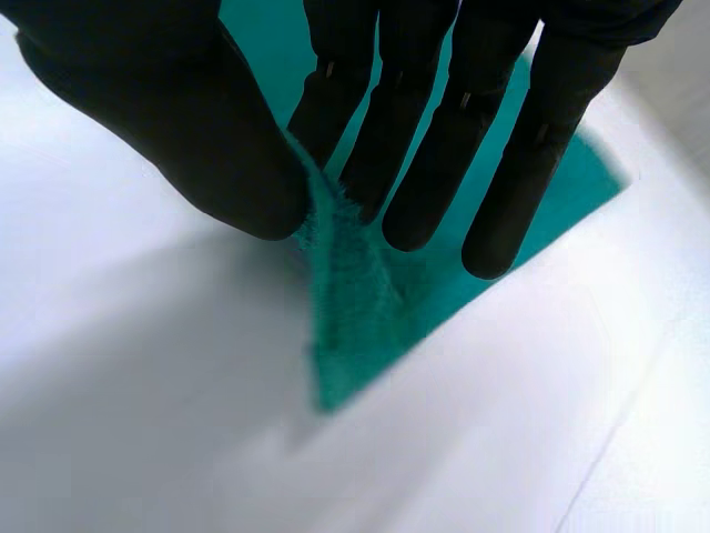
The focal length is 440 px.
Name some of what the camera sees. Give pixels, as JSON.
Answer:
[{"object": "green cloth", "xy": [366, 300]}]

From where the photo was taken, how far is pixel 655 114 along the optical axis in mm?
506
